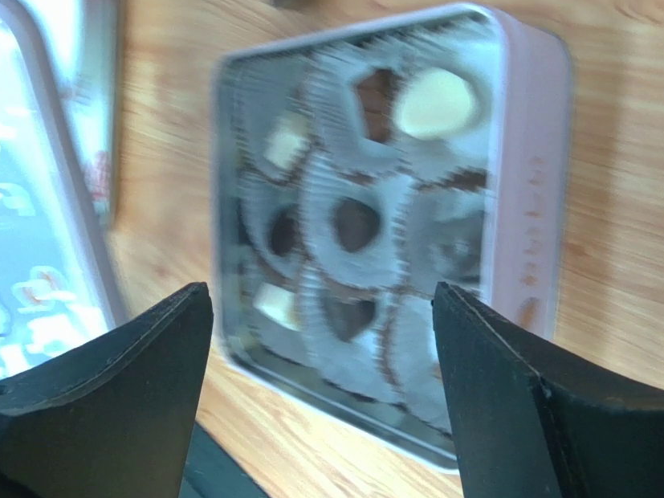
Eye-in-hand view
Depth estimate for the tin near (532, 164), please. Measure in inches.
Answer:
about 7.8 inches
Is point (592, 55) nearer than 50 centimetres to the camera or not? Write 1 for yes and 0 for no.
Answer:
1
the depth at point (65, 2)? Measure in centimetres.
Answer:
about 47.5 centimetres
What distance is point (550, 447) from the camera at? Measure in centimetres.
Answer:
about 7.1 centimetres
